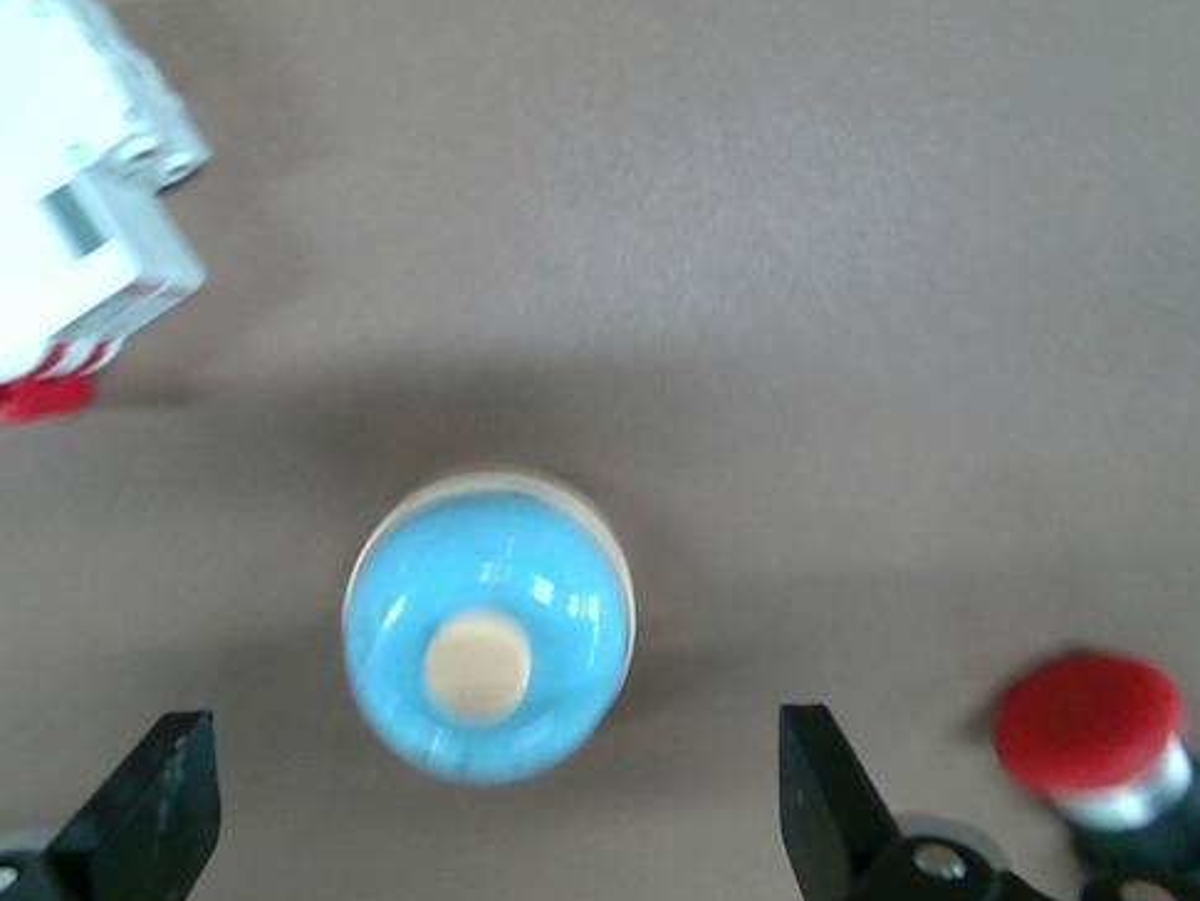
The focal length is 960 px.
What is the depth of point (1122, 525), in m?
0.216
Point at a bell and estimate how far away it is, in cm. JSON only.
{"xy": [486, 629], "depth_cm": 18.4}
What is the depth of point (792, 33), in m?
0.211
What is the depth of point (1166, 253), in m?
0.213
